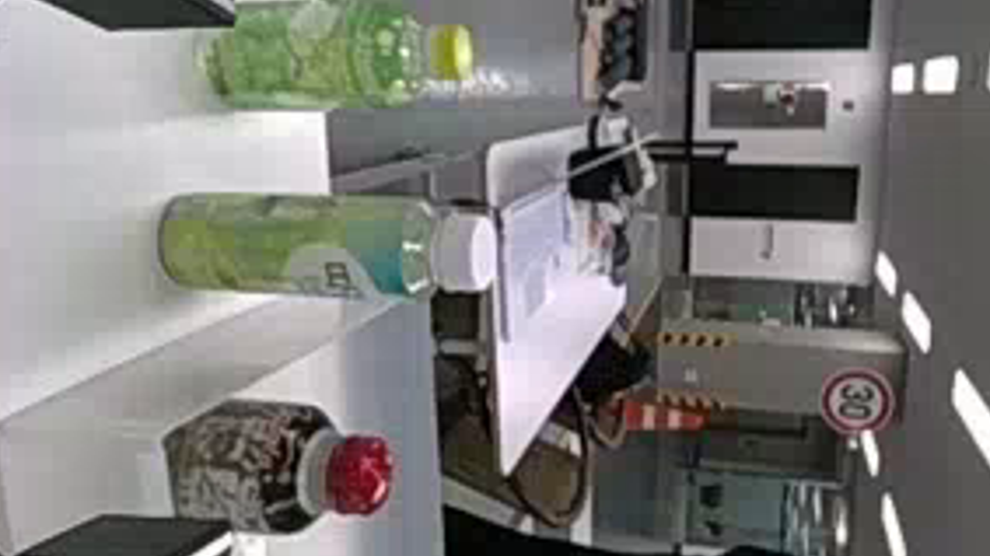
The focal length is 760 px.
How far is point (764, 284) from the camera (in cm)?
941.8
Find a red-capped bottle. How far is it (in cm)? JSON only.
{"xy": [267, 470], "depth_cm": 35.5}
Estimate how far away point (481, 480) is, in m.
1.618
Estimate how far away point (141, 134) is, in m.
0.393
